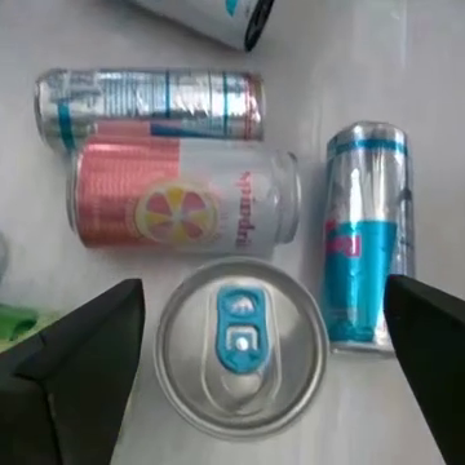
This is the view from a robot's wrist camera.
For alignment with the pink can near (186, 198), what lateral step should the arm take (metres)? Just the number. Use signs: + is right.
=> -0.029
Forward distance along the gripper's axis, fingertips to the pink can near (186, 198) (metres)? Just the number.
=> 0.110
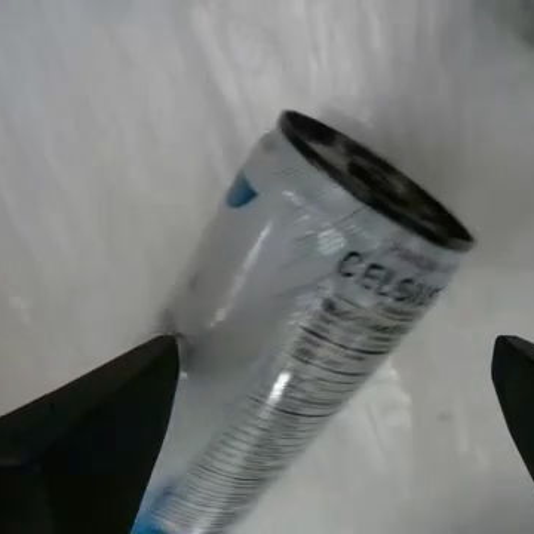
For alignment with the silver can near (312, 298), what lateral step should the arm take (metres)? Just the number. Count right as positive.
=> -0.005
